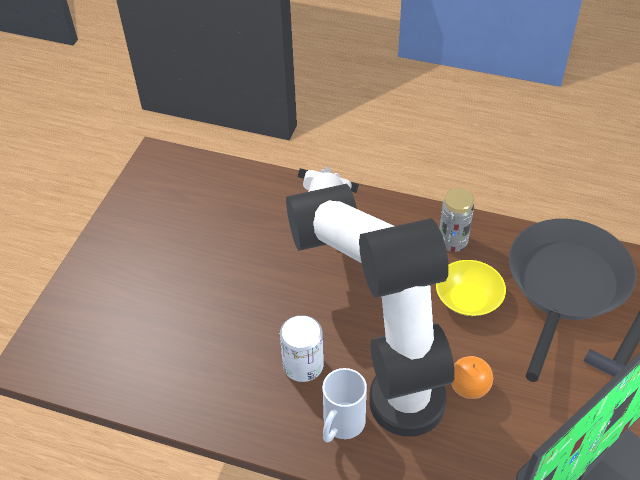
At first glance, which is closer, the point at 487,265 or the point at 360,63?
the point at 487,265

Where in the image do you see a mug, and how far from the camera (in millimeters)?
(344,393), 1495 millimeters

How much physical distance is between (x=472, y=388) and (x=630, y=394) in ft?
1.12

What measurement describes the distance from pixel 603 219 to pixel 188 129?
1529 millimetres

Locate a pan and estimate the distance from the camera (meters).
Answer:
(569,275), 1.688 meters

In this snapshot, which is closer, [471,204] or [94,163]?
[471,204]

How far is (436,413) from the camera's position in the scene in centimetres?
146.5

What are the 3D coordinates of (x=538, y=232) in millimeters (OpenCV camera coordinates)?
(438, -15, 1728)

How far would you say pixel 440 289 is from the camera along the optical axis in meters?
1.65

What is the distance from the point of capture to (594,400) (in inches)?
41.15

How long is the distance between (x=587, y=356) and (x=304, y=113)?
1.95 m

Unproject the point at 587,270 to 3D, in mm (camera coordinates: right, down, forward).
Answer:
(526, 60, 1695)

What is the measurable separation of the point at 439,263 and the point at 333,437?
1.229ft

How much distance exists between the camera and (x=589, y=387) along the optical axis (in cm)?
153.1

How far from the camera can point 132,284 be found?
5.583ft

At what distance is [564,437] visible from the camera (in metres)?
1.03

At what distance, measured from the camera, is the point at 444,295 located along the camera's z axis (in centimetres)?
165.1

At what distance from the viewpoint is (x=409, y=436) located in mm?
1472

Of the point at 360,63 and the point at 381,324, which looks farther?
the point at 360,63
